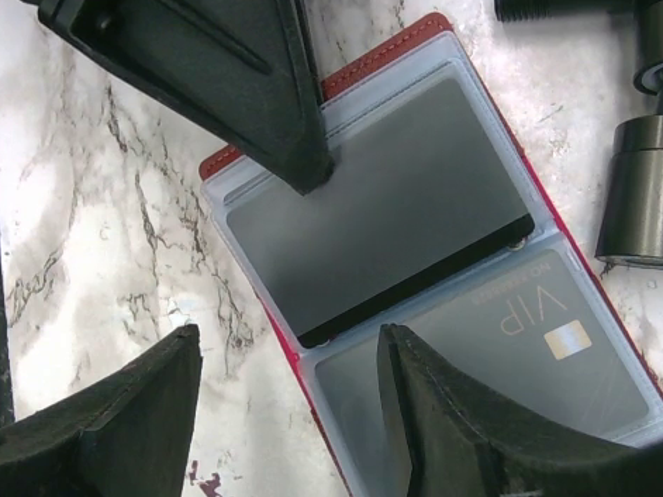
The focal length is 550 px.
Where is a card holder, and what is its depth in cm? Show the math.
Position in the image: (435, 234)
Edge pixels: (289, 352), (559, 220)
Size in pixels = sqrt((559 - 289)**2 + (352 - 220)**2) = 301 px
Actual size ~ 9.8 cm
Distance from the camera = focal length * actual size / size in pixels = 550 * 9.8 / 301 = 17.9 cm
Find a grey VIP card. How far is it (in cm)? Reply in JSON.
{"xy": [522, 332], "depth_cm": 16.6}
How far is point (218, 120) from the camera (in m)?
0.16
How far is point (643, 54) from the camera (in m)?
0.15
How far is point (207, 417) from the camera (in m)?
0.21
